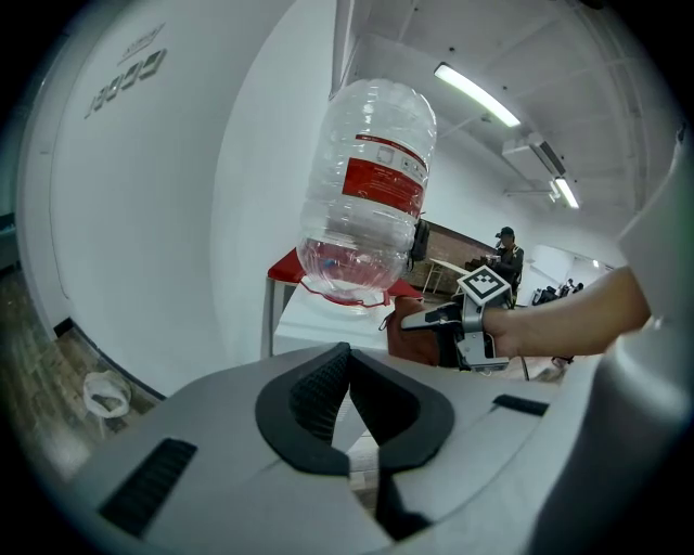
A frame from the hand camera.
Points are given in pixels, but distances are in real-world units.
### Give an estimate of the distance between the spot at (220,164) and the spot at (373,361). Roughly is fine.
0.39 m

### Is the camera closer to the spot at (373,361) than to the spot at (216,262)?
yes

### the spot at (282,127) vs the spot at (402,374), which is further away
the spot at (282,127)

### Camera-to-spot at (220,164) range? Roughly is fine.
0.23 m

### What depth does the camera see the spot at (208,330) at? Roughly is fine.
0.33 m

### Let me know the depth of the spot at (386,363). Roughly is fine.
0.08 m

